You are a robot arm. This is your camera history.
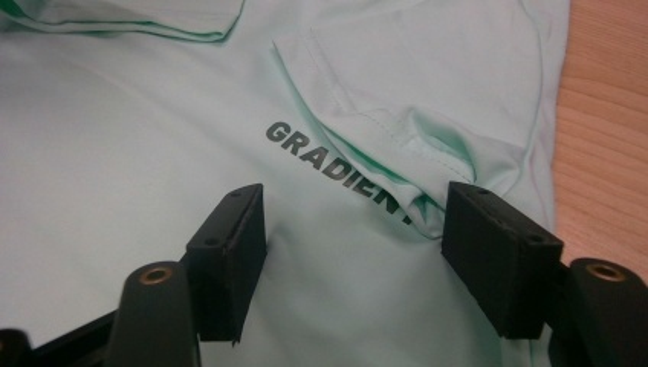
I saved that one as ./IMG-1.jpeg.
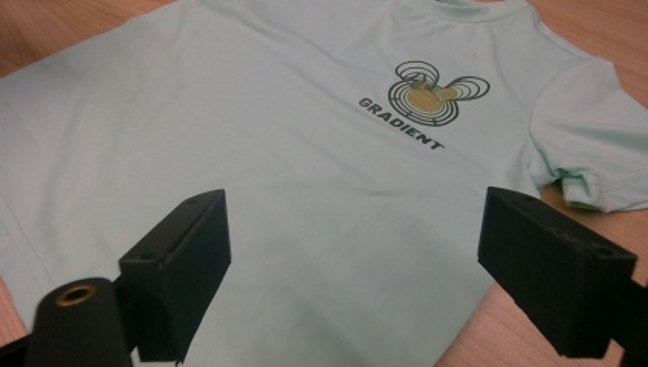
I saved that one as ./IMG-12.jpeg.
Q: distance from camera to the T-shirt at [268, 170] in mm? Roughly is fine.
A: 207 mm
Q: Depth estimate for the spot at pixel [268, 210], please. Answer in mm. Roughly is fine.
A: 192 mm
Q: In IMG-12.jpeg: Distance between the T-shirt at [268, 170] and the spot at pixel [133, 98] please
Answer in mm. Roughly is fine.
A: 124 mm
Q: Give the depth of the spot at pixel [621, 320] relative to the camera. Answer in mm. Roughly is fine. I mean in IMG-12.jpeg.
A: 64 mm
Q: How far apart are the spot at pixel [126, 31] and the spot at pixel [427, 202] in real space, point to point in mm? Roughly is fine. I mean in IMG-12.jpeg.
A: 290 mm
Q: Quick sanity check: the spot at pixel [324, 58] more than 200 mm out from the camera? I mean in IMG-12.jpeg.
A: yes
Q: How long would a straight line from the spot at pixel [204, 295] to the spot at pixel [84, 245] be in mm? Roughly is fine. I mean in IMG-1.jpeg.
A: 67 mm
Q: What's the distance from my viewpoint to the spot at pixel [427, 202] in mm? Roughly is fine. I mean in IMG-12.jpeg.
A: 195 mm
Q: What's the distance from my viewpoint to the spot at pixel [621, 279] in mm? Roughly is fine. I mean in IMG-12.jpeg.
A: 63 mm
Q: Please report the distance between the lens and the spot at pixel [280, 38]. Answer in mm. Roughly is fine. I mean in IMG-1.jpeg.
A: 152 mm
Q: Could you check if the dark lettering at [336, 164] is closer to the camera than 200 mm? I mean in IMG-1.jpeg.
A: yes
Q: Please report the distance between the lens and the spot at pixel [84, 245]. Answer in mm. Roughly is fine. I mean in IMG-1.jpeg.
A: 105 mm
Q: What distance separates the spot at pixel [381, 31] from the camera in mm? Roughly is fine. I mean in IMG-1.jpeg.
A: 159 mm
